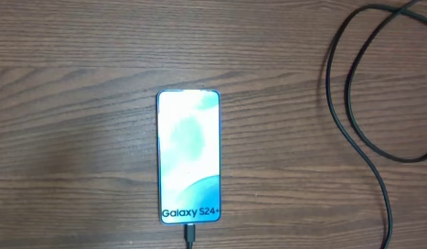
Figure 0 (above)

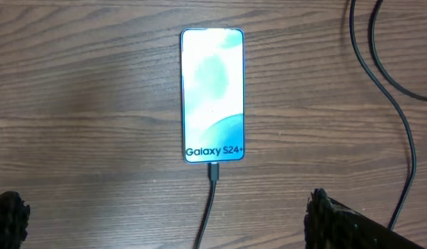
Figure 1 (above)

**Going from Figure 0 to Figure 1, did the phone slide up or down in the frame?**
up

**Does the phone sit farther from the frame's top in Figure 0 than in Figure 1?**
yes

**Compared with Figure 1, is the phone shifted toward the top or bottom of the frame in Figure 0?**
bottom

